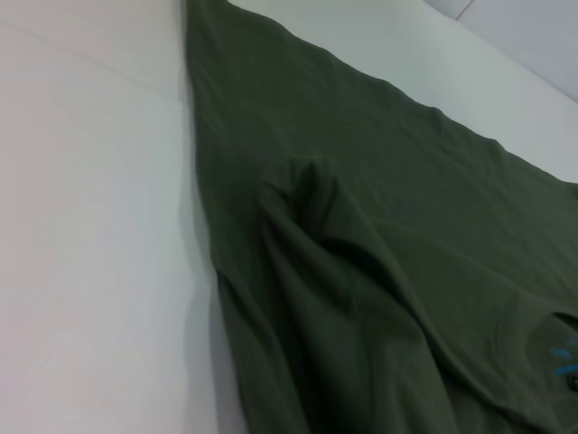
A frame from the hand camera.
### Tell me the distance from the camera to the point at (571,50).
95.4 cm

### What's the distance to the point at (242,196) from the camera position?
27.9 cm

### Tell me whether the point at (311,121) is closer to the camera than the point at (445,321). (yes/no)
no

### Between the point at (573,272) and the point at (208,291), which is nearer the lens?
the point at (208,291)

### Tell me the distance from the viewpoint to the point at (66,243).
20.7 cm

